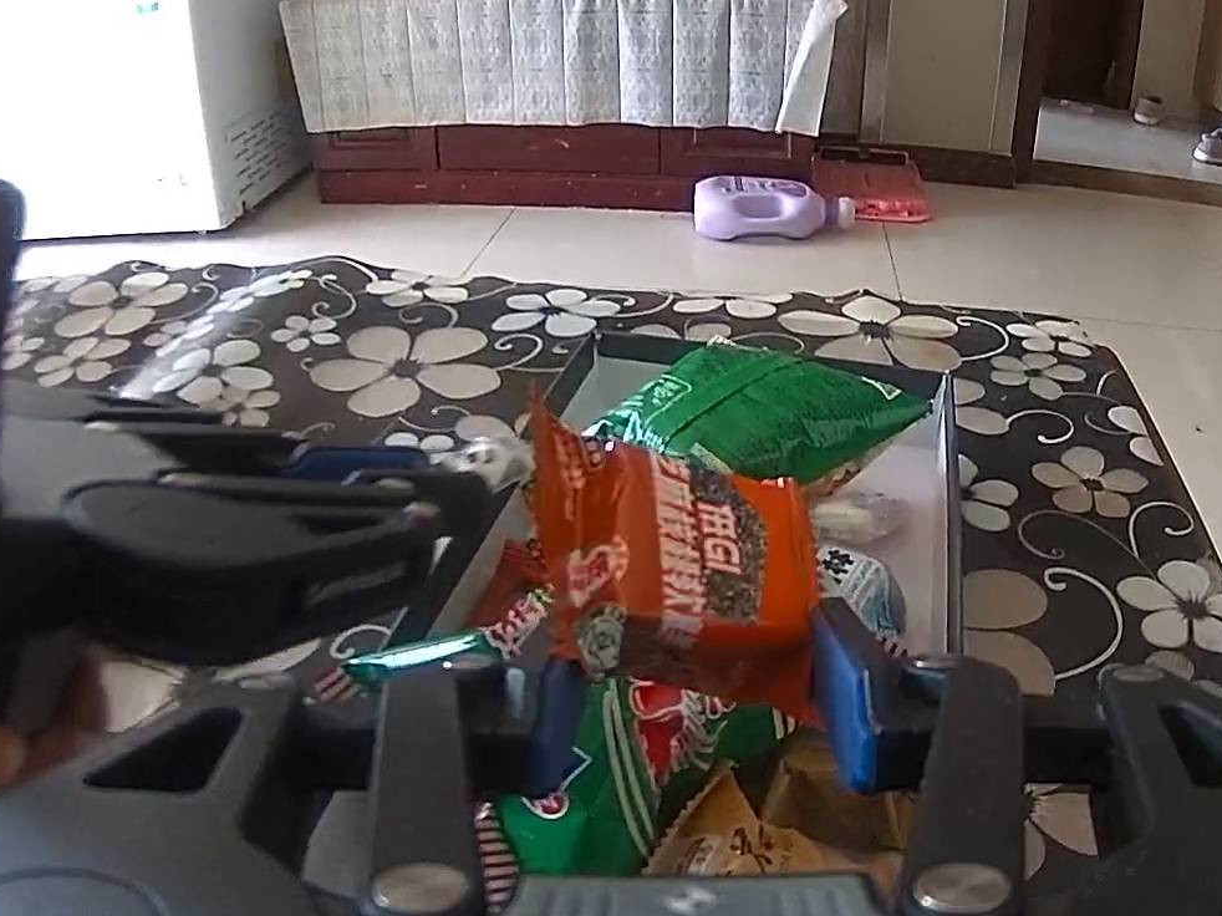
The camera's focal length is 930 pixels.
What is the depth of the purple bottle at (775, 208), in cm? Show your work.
True size ≈ 33.2 cm
Edge pixels: (694, 208), (854, 208)
Apparent size = 854 - 694 = 160 px
Depth = focal length * true size / apparent size = 930 * 33.2 / 160 = 193.0 cm
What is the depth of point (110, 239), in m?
1.894
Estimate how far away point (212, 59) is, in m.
1.698
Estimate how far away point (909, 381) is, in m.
0.418
